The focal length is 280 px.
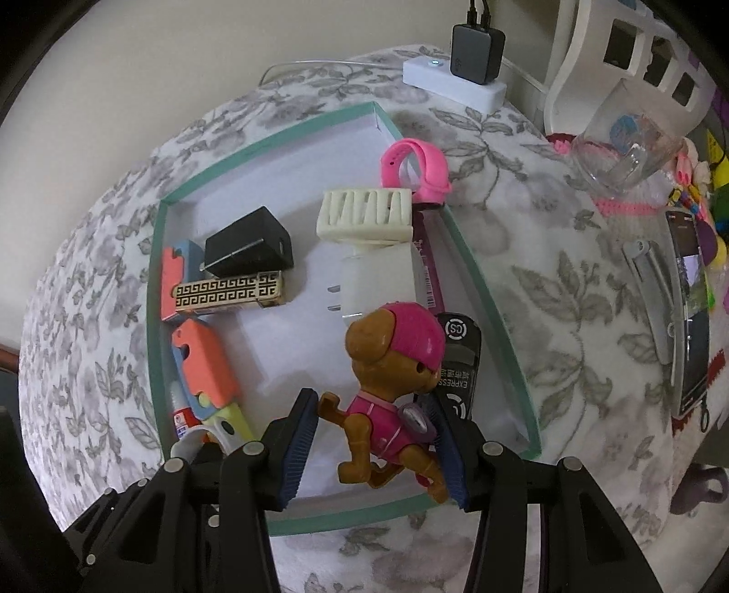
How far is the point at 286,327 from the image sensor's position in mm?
178

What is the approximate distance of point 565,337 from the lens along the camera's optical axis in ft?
0.502

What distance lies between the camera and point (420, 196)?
0.473 feet

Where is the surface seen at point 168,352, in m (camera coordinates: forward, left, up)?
(0.179, 0.159, -0.024)

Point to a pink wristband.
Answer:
(419, 168)

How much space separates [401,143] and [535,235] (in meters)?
0.115

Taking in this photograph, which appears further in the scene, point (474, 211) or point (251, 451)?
point (474, 211)

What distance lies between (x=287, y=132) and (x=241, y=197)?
7.2 cm

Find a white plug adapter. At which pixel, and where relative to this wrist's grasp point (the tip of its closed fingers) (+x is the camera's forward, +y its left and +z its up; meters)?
[378, 283], offset (0.014, -0.003, 0.056)

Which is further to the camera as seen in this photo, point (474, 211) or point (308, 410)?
point (474, 211)

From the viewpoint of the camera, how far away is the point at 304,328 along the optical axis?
0.579ft

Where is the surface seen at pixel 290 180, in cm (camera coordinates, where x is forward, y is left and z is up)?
(21.3, 6.8, 12.1)

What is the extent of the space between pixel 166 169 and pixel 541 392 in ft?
1.573

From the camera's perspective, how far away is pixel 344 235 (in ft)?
0.467

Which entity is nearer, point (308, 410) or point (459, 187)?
point (308, 410)

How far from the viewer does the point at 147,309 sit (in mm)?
170

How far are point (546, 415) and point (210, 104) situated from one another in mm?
583

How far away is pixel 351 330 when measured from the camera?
10.4cm

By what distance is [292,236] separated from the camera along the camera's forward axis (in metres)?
0.197
